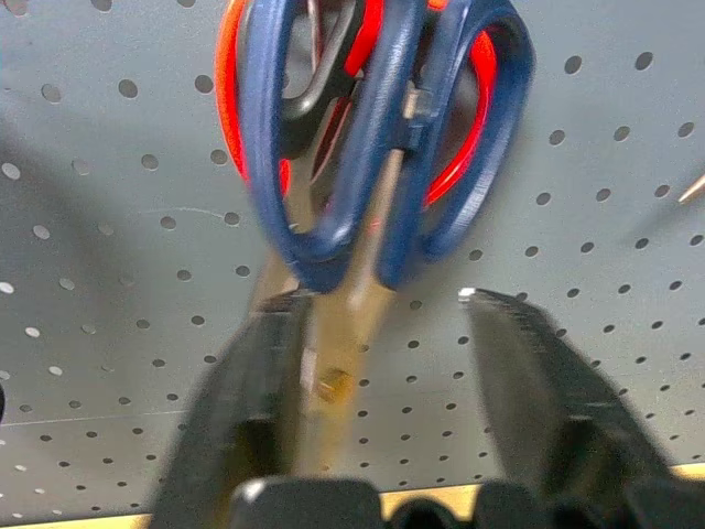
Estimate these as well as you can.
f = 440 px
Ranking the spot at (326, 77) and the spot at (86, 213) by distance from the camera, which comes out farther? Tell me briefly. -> The spot at (86, 213).
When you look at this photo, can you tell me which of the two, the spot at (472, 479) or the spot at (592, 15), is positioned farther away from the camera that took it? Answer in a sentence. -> The spot at (472, 479) is farther.
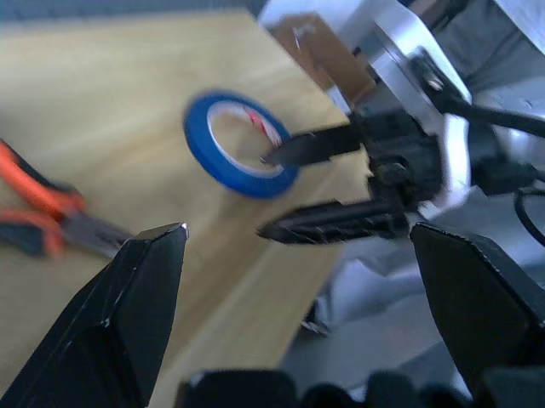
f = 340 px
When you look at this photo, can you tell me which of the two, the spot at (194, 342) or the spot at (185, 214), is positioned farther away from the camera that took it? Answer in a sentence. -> The spot at (185, 214) is farther.
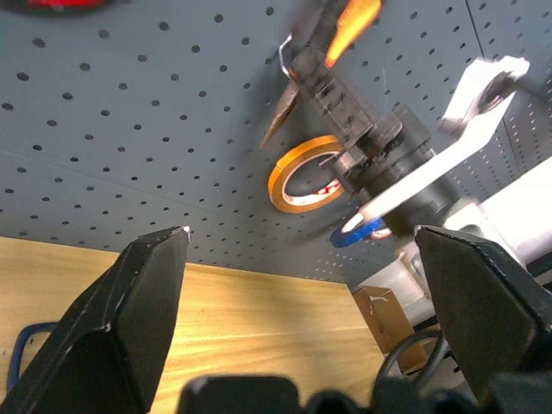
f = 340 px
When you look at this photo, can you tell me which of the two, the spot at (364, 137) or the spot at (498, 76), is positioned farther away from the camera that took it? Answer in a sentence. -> The spot at (364, 137) is farther.
